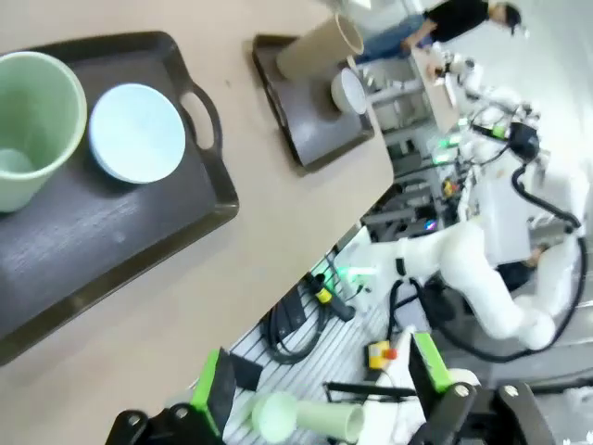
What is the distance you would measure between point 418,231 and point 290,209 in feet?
9.562

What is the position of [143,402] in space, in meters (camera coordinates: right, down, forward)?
(-0.187, 0.190, 0.333)

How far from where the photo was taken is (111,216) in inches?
13.07

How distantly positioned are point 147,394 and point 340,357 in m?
0.702

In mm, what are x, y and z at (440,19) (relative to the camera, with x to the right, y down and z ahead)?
(887, -1420, 1687)

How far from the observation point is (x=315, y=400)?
770 millimetres

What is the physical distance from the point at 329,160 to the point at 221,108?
27.2cm

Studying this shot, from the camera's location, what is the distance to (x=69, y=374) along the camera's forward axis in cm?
26.8

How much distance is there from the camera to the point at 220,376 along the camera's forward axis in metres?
0.118

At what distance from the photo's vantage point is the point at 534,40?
9.322 feet

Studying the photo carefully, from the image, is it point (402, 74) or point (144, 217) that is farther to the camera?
point (402, 74)

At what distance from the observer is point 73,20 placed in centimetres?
28.0

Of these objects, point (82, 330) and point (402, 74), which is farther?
point (402, 74)

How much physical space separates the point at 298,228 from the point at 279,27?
442 mm

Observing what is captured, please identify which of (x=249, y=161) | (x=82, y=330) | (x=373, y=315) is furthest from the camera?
(x=373, y=315)

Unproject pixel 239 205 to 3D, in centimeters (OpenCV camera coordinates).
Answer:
(-8.7, -5.0, 46.0)

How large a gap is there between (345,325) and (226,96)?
740 mm

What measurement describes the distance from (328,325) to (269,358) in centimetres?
24.9

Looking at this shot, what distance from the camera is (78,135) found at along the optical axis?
0.168m

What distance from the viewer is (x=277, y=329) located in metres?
0.728

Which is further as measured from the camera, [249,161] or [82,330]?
[249,161]

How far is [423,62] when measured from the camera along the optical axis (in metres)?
1.859

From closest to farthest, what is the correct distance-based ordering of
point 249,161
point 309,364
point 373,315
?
point 249,161, point 309,364, point 373,315
